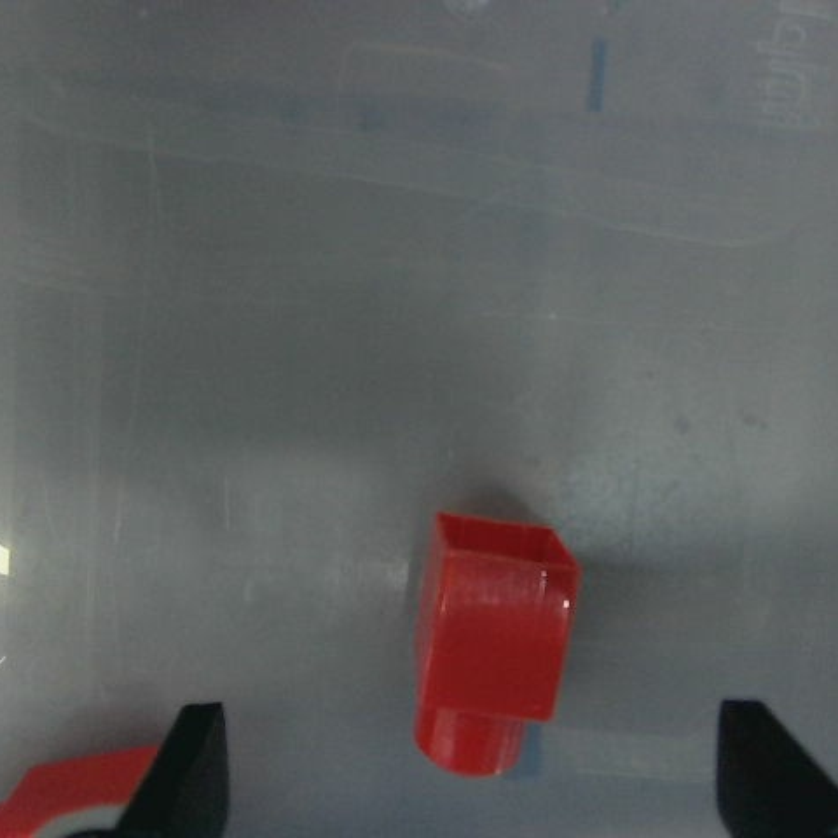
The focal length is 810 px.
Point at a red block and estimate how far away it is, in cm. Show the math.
Position in the image: (500, 576)
Opposite edges: (474, 774), (509, 523)
Span in pixels = √((509 - 474)² + (774 - 523)²) = 253 px
Physical span ≈ 6.0 cm
Depth = focal length · physical span / span in pixels = 810 · 6.0 / 253 = 19.2 cm
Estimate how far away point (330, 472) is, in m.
0.210
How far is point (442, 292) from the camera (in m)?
0.204
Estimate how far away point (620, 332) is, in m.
0.208
